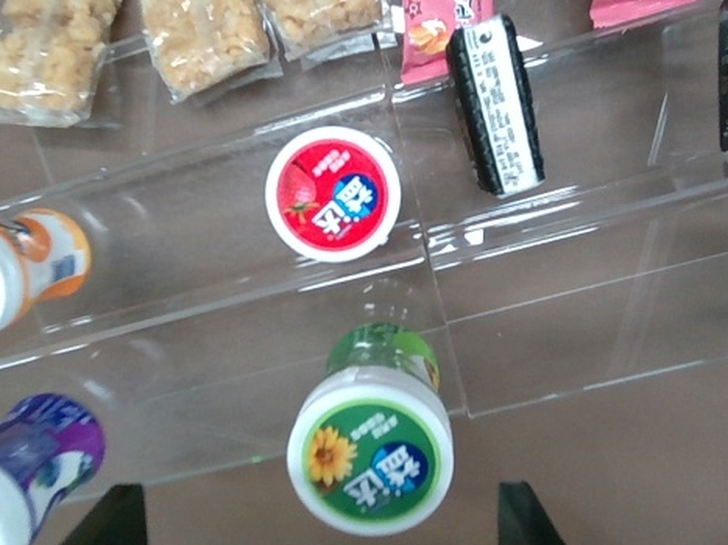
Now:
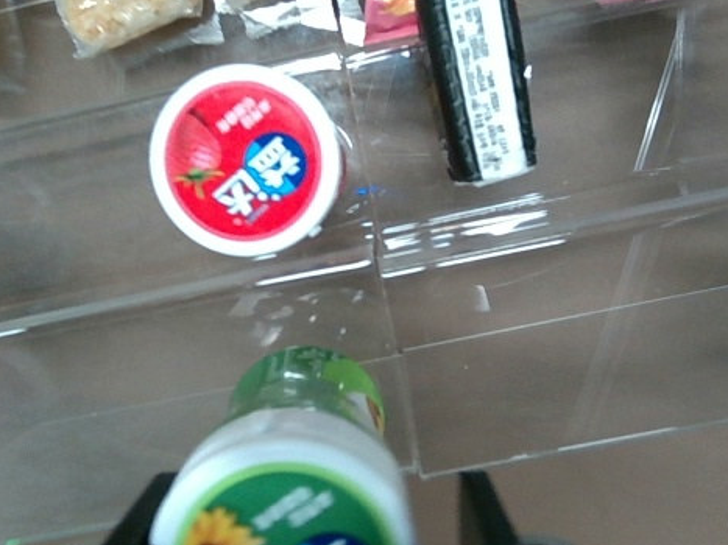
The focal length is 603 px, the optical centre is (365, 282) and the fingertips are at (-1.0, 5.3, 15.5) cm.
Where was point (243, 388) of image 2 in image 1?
[336, 355]
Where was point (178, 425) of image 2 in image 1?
[288, 386]
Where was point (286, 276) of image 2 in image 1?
[359, 273]
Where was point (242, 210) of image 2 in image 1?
[333, 230]
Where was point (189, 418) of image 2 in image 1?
[295, 380]
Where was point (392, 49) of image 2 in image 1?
[427, 86]
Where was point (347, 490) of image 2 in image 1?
[407, 415]
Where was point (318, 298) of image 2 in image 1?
[385, 287]
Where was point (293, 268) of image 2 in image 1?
[364, 266]
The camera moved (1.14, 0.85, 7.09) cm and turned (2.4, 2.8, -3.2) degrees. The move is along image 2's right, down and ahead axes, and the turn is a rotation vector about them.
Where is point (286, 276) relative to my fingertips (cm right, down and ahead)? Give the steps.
Same point in image 1: (359, 273)
Lens distortion: small
With the camera's turn undone = (359, 273) rotated by (-2.4, -2.8, 3.2) degrees = (329, 297)
Shift in x = 329 - 286 = 43 px
Pixels from centre = 329 - 365 = -36 px
Depth = (focal length × move right - pixels from centre × move ahead) / shift = (603 × 1.14 - (-36) × 7.09) / 43 = (687.42 - (-255.24)) / 43 = 942.66 / 43 = 21.9 cm
Right of the camera = (x - centre x) × depth / focal length = (286 - 365) × 21.9 / 603 = -2.9 cm
Down from the camera = (y - centre y) × depth / focal length = (276 - 282) × 21.9 / 603 = -0.2 cm
Offset = (right, down, depth) - fingertips = (-2.9, -0.2, 21.9) - (-1.0, 5.3, 15.5) = (-1.9, -5.5, 6.4) cm
Between the fingers? no
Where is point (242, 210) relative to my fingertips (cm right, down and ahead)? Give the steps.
Same point in image 1: (333, 230)
Lens distortion: small
With the camera's turn undone = (333, 230) rotated by (-2.4, -2.8, 3.2) degrees = (306, 253)
Shift in x = 306 - 242 = 64 px
Pixels from centre = 306 - 365 = -59 px
Depth = (focal length × move right - pixels from centre × move ahead) / shift = (603 × 1.14 - (-59) × 7.09) / 64 = (687.42 - (-418.31)) / 64 = 1105.73 / 64 = 17.3 cm
Right of the camera = (x - centre x) × depth / focal length = (242 - 365) × 17.3 / 603 = -3.5 cm
Down from the camera = (y - centre y) × depth / focal length = (210 - 282) × 17.3 / 603 = -2.1 cm
Offset = (right, down, depth) - fingertips = (-3.5, -2.1, 17.3) - (-1.0, 5.3, 15.5) = (-2.5, -7.4, 1.8) cm
Between the fingers? no
